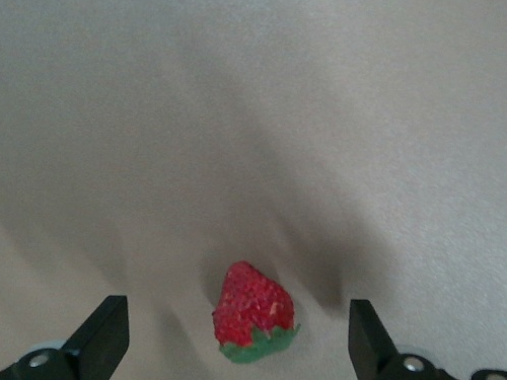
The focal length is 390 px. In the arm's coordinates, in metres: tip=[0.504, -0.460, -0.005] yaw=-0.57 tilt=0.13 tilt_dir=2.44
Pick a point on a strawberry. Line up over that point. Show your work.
Strawberry: pixel (252, 315)
Going straight down, the gripper lands at: (239, 322)
Gap right in the image: about 0.010 m
Gap up in the image: about 0.012 m
Image right, in the arm's axes = (cos(yaw), sin(yaw)) = (cos(-0.57), sin(-0.57)) = (0.842, -0.540)
Image up, in the arm's axes = (-sin(yaw), cos(yaw)) = (0.540, 0.842)
Move = gap right * image right + gap up * image up = 0.010 * (0.842, -0.540) + 0.012 * (0.540, 0.842) = (0.015, 0.005) m
Goal = tip + move = (0.504, -0.460) + (0.015, 0.005) = (0.519, -0.455) m
Distance to move = sqrt(0.015^2 + 0.005^2) = 0.016 m
Lined up to begin with (within 0.02 m)? 0.016 < 0.02, so yes
